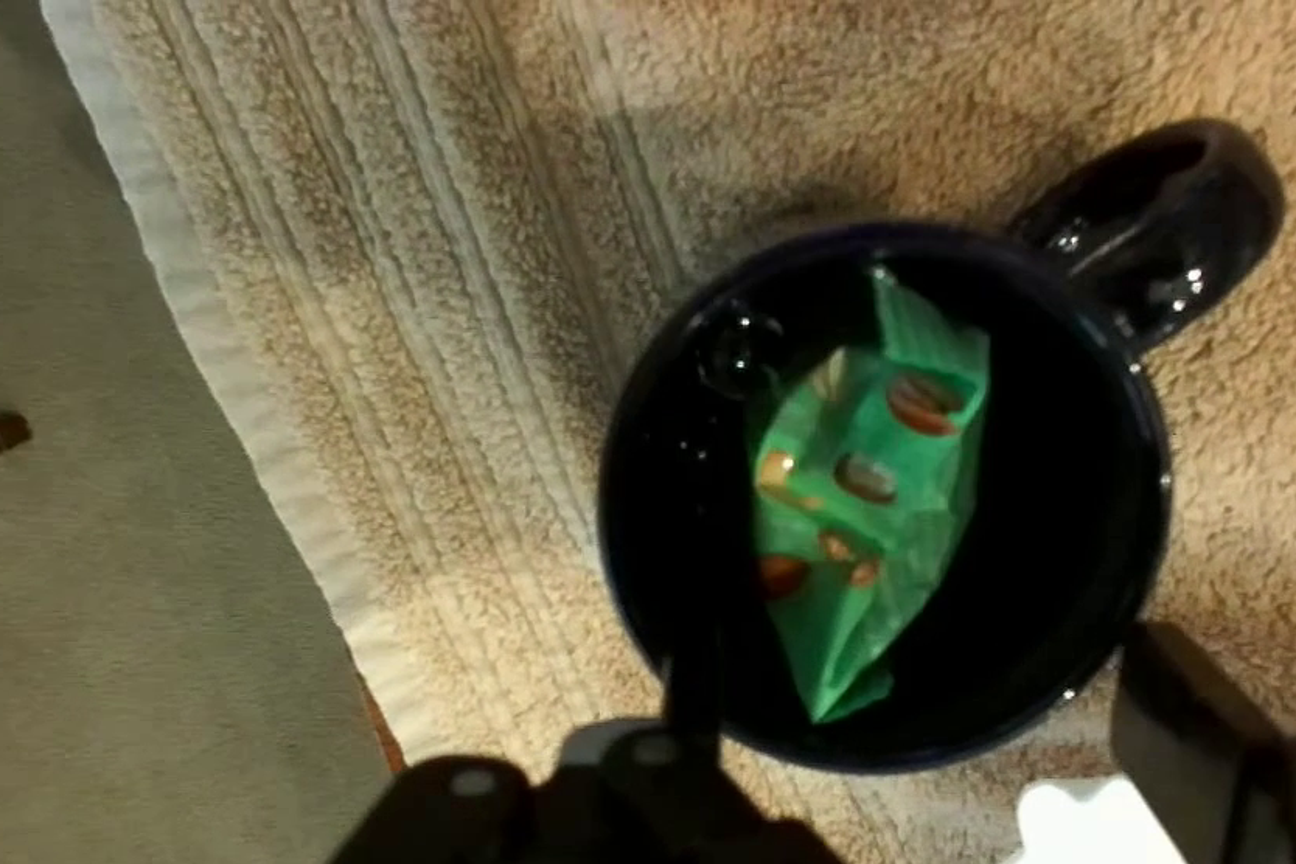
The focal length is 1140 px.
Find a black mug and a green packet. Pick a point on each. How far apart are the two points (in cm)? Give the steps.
Black mug: pixel (1124, 254), depth ≈ 17.1 cm
Green packet: pixel (867, 440), depth ≈ 17.4 cm
Difference across the image ≈ 4.7 cm
Depth difference = 17.4 - 17.1 = 0.3 cm
Straight-line distance = √(difference across the image² + depth difference²) = √(4.7² + 0.3²) = 4.7 cm
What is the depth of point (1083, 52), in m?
0.228
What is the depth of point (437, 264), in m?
0.248
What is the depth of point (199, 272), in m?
0.254
